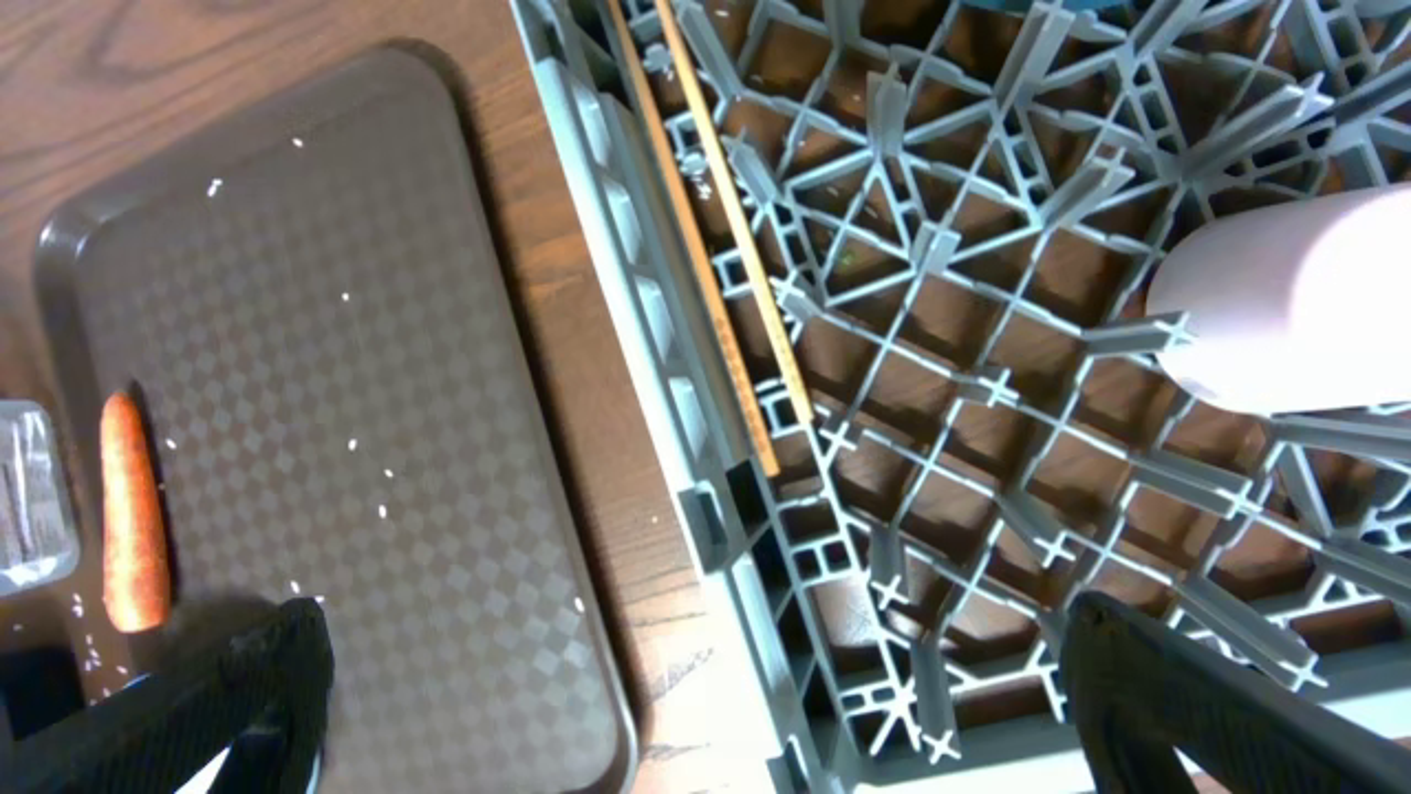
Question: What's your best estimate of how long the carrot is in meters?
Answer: Maybe 0.136 m.

